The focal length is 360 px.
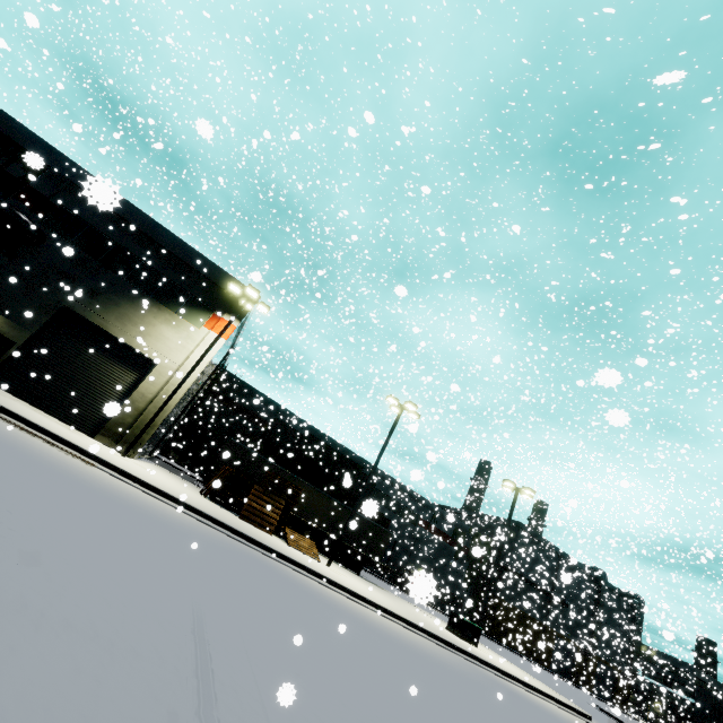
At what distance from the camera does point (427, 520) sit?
46156 mm

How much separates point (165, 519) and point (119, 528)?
11.1ft

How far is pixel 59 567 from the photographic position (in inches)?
159

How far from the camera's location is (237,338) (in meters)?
27.3

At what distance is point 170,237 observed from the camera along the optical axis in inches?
802

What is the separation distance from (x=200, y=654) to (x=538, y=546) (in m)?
65.2

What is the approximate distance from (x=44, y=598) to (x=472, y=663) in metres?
18.0

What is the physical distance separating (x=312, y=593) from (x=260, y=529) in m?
7.95

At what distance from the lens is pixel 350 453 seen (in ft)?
150

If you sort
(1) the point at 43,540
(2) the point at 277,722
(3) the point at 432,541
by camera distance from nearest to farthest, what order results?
(2) the point at 277,722, (1) the point at 43,540, (3) the point at 432,541

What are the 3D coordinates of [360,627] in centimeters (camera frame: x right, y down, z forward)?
(-2, 737, 1002)

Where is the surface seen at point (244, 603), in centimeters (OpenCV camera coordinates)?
(-209, 434, 647)

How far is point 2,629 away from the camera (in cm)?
270

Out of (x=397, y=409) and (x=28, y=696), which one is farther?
(x=397, y=409)

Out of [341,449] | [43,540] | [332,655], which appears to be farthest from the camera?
[341,449]

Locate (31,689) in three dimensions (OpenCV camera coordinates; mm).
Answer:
(-2139, 2124, 2340)

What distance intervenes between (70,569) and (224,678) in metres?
2.17

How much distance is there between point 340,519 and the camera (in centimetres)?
2803

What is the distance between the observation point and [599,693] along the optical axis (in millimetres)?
55625

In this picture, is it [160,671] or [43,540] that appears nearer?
[160,671]

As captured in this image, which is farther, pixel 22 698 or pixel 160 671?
pixel 160 671

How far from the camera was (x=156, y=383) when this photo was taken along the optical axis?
1877 cm

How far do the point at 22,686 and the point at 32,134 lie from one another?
25.8 meters
